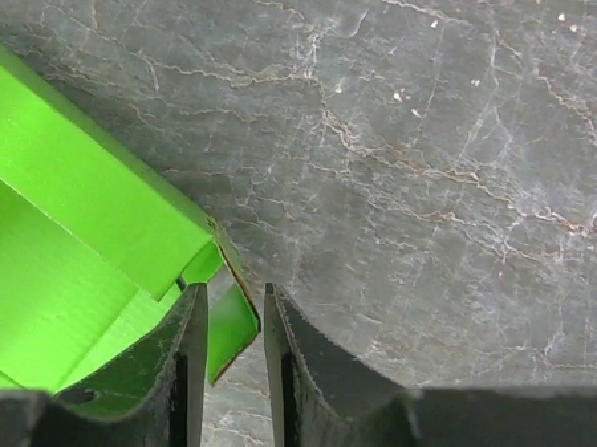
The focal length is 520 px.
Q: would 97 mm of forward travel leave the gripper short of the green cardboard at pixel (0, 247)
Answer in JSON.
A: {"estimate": false}
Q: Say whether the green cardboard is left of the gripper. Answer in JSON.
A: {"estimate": true}
